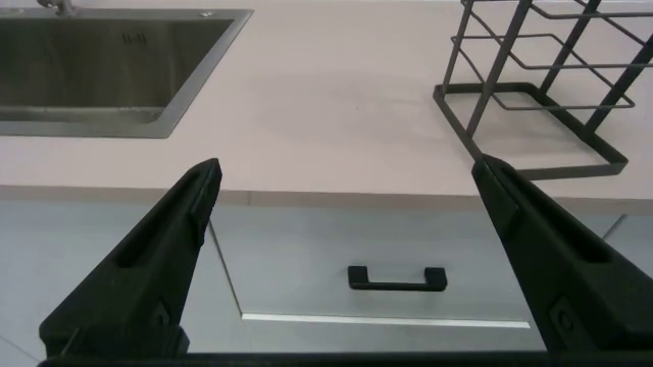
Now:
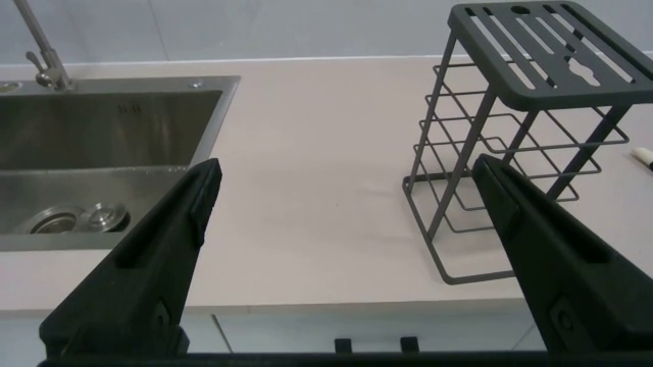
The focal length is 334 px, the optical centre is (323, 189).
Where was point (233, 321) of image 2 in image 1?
[231, 221]
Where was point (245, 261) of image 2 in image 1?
[249, 152]
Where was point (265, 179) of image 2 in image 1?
[276, 87]
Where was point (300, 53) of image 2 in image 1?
out of view
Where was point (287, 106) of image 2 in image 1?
[302, 33]
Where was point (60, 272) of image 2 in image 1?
[36, 156]
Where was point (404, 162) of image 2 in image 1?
[436, 74]
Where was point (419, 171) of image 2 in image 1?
[452, 81]
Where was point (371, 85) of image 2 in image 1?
[395, 19]
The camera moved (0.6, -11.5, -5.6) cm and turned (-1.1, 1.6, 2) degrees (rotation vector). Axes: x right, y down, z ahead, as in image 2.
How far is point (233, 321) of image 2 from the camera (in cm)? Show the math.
Match in image 1: (231, 221)
Lens distortion: small
Without the rotation = (231, 221) rotated by (1.1, -1.6, -2) degrees = (222, 218)
Shift in y = 218 − 321 = -103 px
Pixels from centre = 218 − 189 = 29 px
Depth = (focal length × move down − pixels from centre × move ahead) / shift = (334 × (-11.5) − 29 × (-5.6)) / (-103) = (-3841 − (-162.4)) / (-103) = -3678.6 / (-103) = 35.7 cm
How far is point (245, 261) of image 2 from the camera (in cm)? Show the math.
Match in image 1: (249, 152)
Lens distortion: small
Without the rotation = (249, 152) rotated by (1.1, -1.6, -2) degrees = (238, 148)
Shift in y = 148 − 261 = -113 px
Pixels from centre = 148 − 189 = -41 px
Depth = (focal length × move down − pixels from centre × move ahead) / shift = (334 × (-11.5) − (-41) × (-5.6)) / (-113) = (-3841 − 229.6) / (-113) = -4070.6 / (-113) = 36.0 cm
